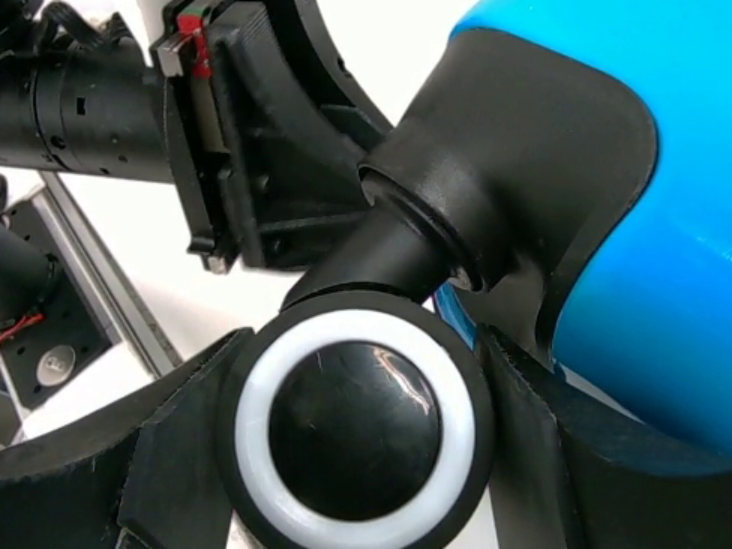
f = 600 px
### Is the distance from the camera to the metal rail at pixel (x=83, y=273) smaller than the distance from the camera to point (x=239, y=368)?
No.

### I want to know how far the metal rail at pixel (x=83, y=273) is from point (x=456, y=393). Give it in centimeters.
I get 42.6 cm.

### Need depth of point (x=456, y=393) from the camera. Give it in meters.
Approximately 0.110 m.

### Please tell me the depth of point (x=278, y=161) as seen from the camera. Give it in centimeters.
21.1 cm.

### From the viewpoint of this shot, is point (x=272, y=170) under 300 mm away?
Yes.

